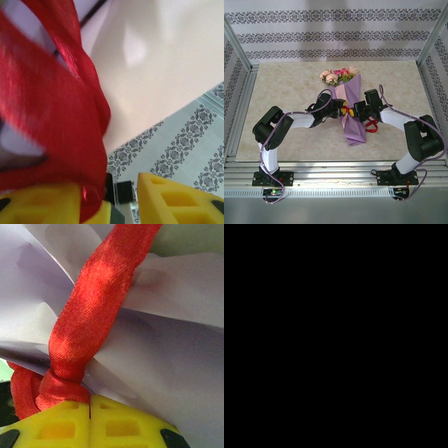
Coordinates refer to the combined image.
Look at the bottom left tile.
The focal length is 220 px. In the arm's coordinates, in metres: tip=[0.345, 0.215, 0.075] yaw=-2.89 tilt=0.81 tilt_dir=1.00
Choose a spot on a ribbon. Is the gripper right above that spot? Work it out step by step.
Ribbon: at (92, 297)
Spot straight below the gripper: (96, 394)
Gap right in the picture ≈ -0.010 m
Gap up in the picture ≈ 0.048 m
Picture right, in the arm's axes = (cos(yaw), sin(yaw)) = (cos(-2.89), sin(-2.89)) = (-0.969, -0.249)
Picture up, in the arm's axes = (-sin(yaw), cos(yaw)) = (0.249, -0.969)
Move = gap right × picture right + gap up × picture up = -0.010 × (-0.969, -0.249) + 0.048 × (0.249, -0.969) = (0.022, -0.044) m
New position = tip + move = (0.345, 0.215) + (0.022, -0.044) = (0.367, 0.171) m
Length of the move = √(0.022² + (-0.044)²) = 0.049 m
Lined up (within 0.02 m)? 0.049 ≥ 0.02, so no
